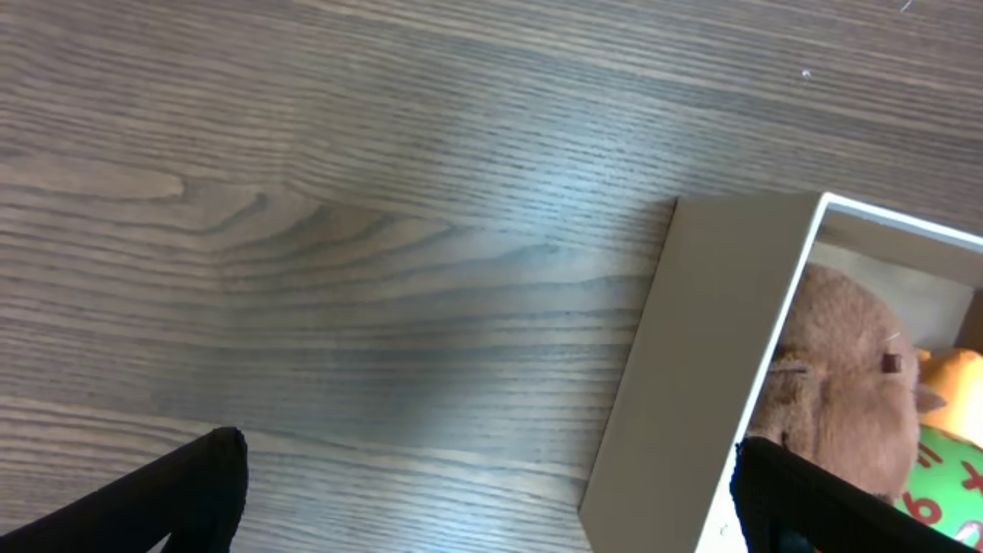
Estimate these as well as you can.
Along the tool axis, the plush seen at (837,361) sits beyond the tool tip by 0.072 meters.
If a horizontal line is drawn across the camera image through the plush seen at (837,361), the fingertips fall below it.
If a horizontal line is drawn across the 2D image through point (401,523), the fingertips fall above it.
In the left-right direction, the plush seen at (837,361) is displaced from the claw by 0.122 meters right.
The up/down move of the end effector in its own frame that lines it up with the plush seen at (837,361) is 0.031 meters down.
